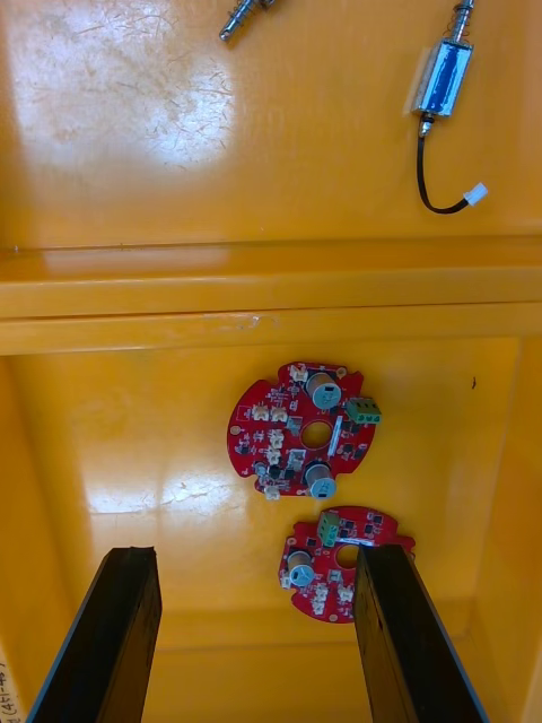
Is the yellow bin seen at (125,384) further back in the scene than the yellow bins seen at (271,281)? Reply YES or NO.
YES
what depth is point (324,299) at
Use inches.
About 7.2 in
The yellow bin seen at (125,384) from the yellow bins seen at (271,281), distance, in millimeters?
About 128 mm
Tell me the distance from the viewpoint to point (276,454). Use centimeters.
About 26.5 cm
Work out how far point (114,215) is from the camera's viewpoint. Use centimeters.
About 23.1 cm
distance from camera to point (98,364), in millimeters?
About 260 mm
